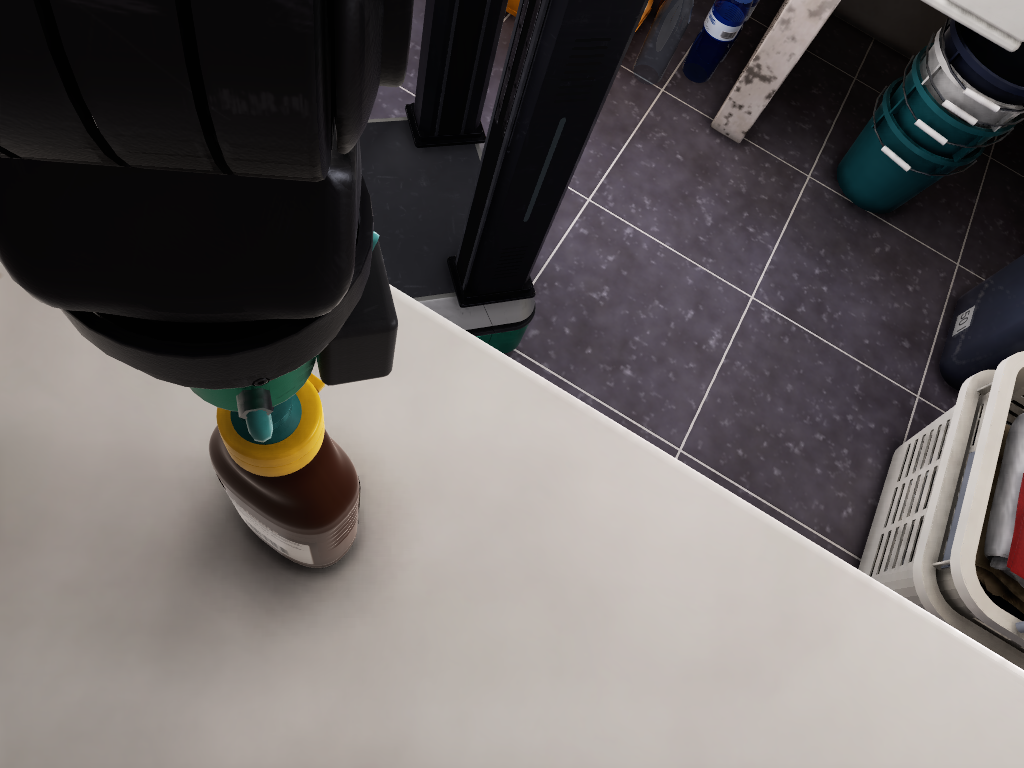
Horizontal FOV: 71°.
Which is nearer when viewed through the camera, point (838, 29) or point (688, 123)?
point (688, 123)

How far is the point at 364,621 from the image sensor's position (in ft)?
1.34

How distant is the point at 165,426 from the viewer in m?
0.43

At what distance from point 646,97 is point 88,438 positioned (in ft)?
5.87

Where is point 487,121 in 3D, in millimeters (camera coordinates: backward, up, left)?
(-1758, 643, 60)

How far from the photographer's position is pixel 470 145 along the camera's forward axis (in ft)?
4.58

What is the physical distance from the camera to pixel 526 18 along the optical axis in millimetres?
782

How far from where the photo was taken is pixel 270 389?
0.20m

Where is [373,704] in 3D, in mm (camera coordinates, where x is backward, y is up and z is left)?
(-392, -175, 76)

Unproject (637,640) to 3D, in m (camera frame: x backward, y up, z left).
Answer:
(-0.435, -0.155, -0.076)

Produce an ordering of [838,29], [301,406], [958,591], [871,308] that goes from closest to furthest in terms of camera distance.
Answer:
[301,406], [958,591], [871,308], [838,29]

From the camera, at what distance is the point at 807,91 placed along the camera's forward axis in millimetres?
2047

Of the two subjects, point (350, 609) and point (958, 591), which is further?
point (958, 591)

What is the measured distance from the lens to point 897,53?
86.72 inches

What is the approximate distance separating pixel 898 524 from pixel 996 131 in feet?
2.98

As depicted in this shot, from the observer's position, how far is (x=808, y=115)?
200.8 centimetres

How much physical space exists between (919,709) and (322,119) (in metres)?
0.52

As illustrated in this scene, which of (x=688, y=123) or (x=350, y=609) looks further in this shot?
(x=688, y=123)

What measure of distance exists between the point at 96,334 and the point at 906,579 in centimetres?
143.5

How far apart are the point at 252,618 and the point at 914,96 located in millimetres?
1808

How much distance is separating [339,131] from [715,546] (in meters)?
0.43

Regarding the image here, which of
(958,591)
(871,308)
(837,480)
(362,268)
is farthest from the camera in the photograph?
(871,308)

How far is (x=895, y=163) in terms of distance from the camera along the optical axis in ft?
5.72
